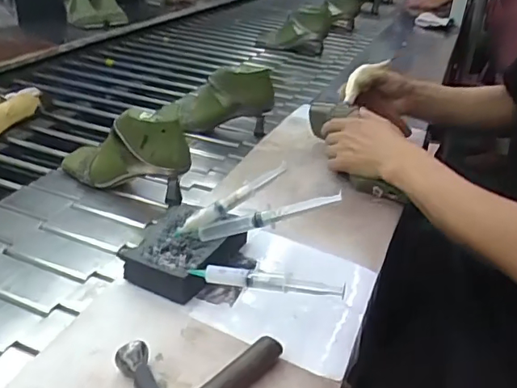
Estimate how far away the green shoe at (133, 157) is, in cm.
78.5
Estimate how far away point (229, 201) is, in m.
0.574
